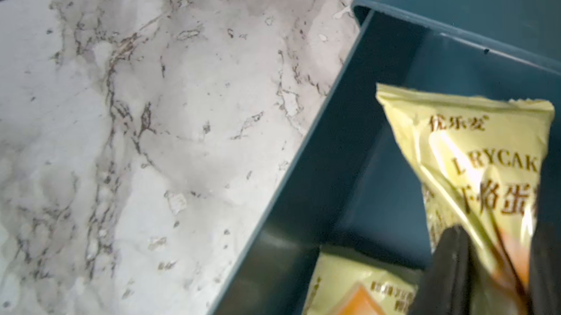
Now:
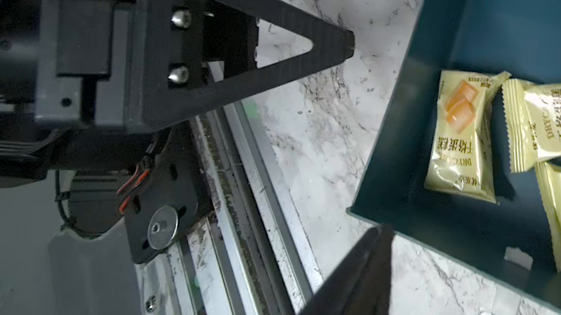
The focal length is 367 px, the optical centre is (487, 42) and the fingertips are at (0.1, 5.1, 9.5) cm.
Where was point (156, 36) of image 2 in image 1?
out of view
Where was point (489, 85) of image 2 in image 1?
[409, 307]
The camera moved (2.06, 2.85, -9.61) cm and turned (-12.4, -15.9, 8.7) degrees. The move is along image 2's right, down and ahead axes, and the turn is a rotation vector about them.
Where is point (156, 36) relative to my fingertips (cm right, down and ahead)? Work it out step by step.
Same point in image 1: out of view, so can't triangulate
Depth by eye ≈ 13.1 cm
Right of the camera = (x - centre x) * depth / focal length = (156 - 487) * 13.1 / 367 = -11.8 cm
Down from the camera = (y - centre y) * depth / focal length = (36 - 42) * 13.1 / 367 = -0.2 cm
Offset = (right, down, depth) - fingertips = (-11.8, -0.2, 13.1) - (0.1, 5.1, 9.5) = (-11.9, -5.3, 3.6) cm
If I closed now, would that point be between the fingertips? no
